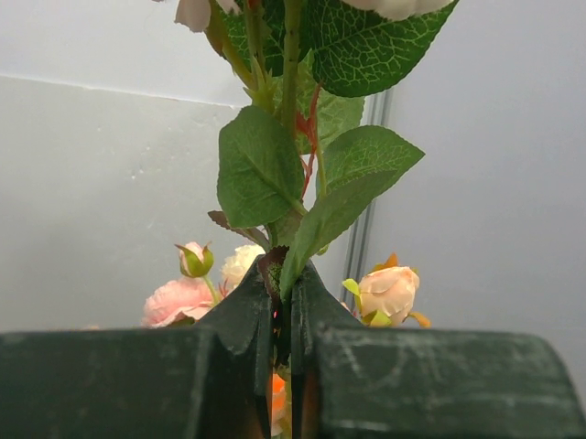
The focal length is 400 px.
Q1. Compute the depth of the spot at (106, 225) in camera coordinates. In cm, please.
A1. 59.5 centimeters, roughly.

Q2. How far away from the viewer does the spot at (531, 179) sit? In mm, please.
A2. Close to 558 millimeters.

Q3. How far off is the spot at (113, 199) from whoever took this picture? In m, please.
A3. I'd say 0.591 meters.

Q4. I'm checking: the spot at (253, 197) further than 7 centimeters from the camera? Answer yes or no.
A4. yes

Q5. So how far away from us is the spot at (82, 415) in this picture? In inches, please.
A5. The spot at (82, 415) sits about 1.2 inches away.

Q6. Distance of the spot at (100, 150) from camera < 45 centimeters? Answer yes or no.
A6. no

